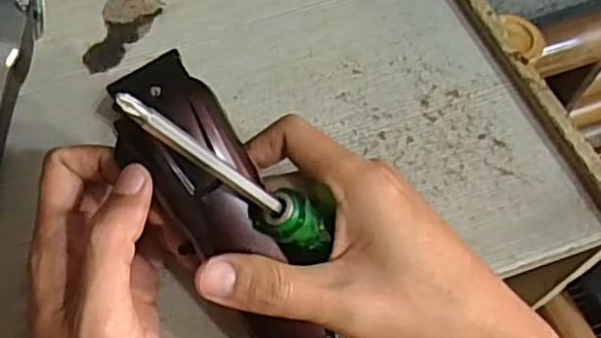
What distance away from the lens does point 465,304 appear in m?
0.293

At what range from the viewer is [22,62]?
0.389 meters

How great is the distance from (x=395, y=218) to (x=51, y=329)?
15.3 centimetres

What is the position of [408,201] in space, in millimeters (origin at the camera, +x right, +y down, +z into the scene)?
(47, 14, 299)

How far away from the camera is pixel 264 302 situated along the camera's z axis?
27.6cm

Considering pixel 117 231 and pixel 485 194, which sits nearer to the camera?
pixel 117 231

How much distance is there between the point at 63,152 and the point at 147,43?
14.9 centimetres

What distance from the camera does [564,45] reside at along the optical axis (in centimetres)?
77.0

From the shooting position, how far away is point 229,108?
0.401 meters

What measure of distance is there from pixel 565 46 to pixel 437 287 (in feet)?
1.864

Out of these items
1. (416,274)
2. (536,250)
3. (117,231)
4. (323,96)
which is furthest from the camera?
(323,96)

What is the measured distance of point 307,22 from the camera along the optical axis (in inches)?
17.12

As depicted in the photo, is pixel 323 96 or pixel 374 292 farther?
pixel 323 96

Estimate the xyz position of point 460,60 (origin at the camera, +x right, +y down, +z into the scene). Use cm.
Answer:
(10.1, -7.0, 42.2)

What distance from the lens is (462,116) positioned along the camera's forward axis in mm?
404

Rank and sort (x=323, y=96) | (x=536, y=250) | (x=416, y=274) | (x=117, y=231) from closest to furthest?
(x=117, y=231) < (x=416, y=274) < (x=536, y=250) < (x=323, y=96)

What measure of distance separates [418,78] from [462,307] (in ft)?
0.556

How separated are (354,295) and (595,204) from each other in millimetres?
171

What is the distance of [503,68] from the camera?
41.6 cm

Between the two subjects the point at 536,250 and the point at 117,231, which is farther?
the point at 536,250

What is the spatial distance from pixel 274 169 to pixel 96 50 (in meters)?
0.173

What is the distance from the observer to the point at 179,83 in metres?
0.282

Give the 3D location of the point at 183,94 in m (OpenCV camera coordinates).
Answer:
(-0.052, -0.033, 0.279)
